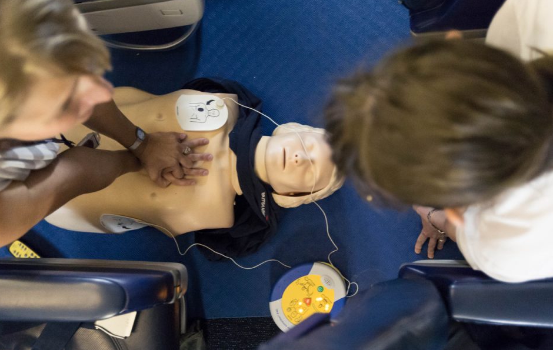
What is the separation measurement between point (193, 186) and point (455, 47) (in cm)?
85

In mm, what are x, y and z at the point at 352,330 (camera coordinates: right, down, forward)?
(122, 250, 662)

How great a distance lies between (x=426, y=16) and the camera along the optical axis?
1168 millimetres

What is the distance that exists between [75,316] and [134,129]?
52cm

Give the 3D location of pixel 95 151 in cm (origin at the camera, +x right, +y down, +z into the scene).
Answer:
(-47, -6, 106)

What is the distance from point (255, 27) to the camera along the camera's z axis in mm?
1533

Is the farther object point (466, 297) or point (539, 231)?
point (466, 297)

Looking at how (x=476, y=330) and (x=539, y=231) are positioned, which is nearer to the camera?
(x=539, y=231)

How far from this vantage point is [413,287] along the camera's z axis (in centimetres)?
82

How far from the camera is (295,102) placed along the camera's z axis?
151cm

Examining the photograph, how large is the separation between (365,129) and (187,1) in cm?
83

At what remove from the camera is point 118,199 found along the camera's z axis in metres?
1.23

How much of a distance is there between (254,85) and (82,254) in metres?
0.90

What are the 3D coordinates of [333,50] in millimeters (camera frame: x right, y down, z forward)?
(208, -451, 1500)

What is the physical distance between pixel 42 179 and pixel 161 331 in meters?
0.49

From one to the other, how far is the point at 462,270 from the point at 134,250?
1124 millimetres

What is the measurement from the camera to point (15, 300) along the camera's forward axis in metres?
0.88

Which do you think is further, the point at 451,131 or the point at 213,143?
the point at 213,143

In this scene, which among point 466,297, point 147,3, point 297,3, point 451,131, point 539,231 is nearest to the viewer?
point 451,131

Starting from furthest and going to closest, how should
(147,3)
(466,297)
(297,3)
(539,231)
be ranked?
1. (297,3)
2. (147,3)
3. (466,297)
4. (539,231)

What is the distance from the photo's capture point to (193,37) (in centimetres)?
154

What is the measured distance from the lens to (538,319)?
2.54 ft

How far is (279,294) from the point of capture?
4.79 ft
